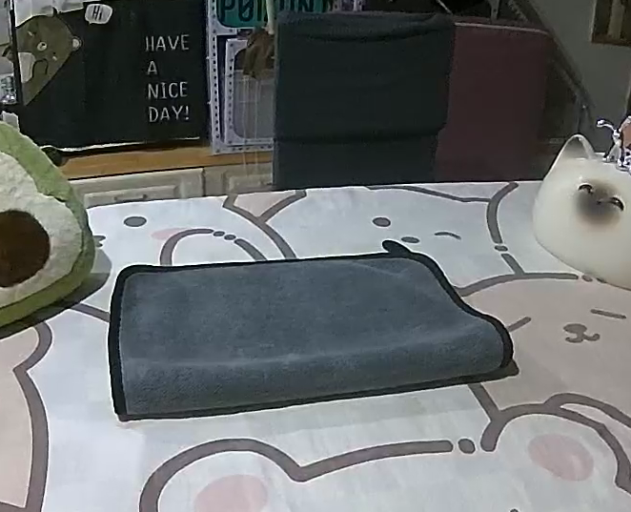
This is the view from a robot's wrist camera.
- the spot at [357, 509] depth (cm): 41.0
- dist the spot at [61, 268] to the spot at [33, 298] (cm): 3.5
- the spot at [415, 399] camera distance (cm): 50.7
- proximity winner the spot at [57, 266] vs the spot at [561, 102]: spot at [57, 266]
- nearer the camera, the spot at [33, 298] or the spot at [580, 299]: spot at [33, 298]
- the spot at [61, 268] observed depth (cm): 57.1
